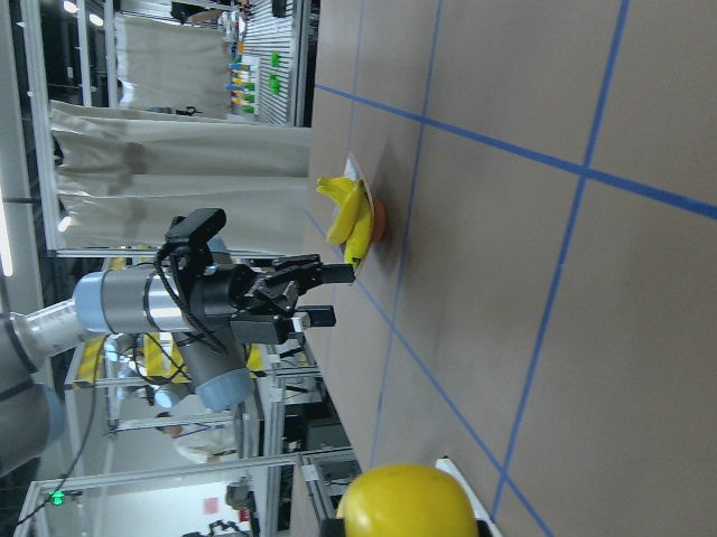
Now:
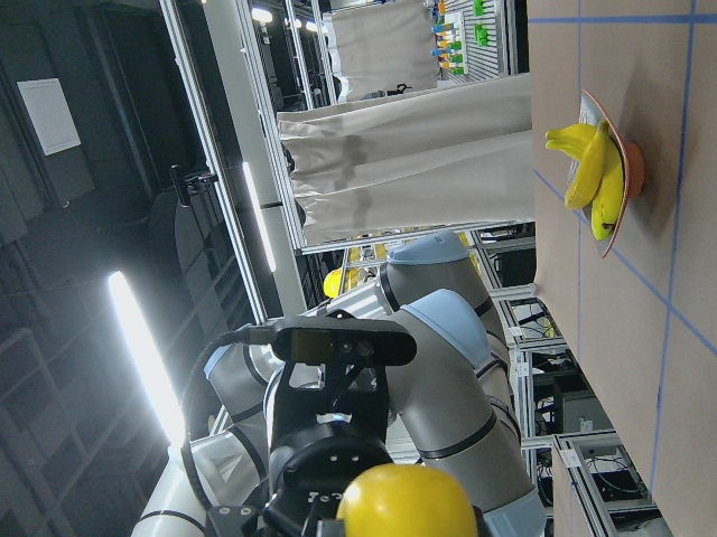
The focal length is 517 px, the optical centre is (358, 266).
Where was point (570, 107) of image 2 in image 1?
[339, 164]
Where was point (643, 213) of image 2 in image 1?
[381, 254]
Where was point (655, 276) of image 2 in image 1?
[385, 306]
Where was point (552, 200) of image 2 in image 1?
[317, 237]
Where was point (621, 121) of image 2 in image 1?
[373, 182]
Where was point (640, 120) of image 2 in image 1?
[386, 184]
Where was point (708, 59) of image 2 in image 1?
[430, 150]
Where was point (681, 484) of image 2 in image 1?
hidden
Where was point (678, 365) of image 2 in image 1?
[393, 375]
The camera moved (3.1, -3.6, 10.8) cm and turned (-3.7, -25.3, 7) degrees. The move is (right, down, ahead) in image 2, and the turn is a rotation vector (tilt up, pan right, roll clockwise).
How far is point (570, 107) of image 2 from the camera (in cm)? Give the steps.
Match in image 1: (339, 164)
Lens distortion: small
Without the rotation = (339, 164) rotated by (3.7, 25.3, -7) degrees = (564, 107)
Disparity in x = 564 - 570 = -6 px, too small to triangulate
Depth ~ 110.8 cm
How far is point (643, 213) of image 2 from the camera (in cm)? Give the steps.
Match in image 1: (381, 254)
Lens distortion: small
Without the rotation = (381, 254) rotated by (3.7, 25.3, -7) degrees = (627, 198)
Disparity in x = 627 - 643 = -16 px
Pixels from centre = 627 - 358 = 269 px
Depth = (focal length * move right - pixels from centre * move ahead) / disparity = (517 * 3.1 - 269 * 10.8) / (-16) = (1602.7 - 2905.2) / (-16) = -1302.5 / (-16) = 81.4 cm
